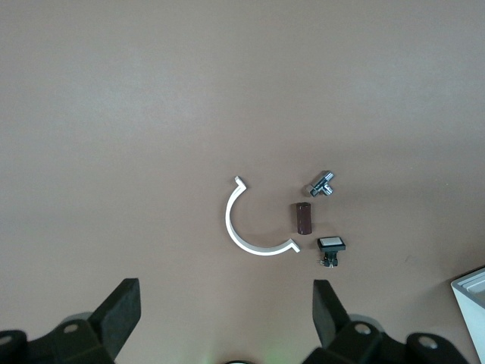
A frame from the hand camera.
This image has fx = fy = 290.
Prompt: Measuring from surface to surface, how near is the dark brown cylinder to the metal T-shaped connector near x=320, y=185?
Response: 16 mm

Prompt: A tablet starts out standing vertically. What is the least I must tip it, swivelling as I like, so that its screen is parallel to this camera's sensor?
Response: 79 deg

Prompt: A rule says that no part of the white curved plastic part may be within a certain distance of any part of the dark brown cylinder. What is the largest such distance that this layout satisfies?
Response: 20 mm

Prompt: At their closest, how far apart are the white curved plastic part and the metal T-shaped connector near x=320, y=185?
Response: 94 mm

